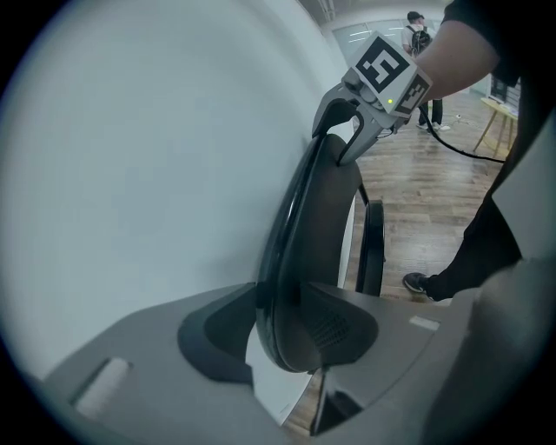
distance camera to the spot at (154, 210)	0.078 metres
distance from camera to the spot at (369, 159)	1.268 metres
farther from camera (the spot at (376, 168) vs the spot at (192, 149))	the spot at (376, 168)
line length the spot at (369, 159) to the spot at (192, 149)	1.768 metres
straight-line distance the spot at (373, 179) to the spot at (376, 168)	0.191 metres
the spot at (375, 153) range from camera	1.271 metres
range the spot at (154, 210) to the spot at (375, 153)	1.931 metres
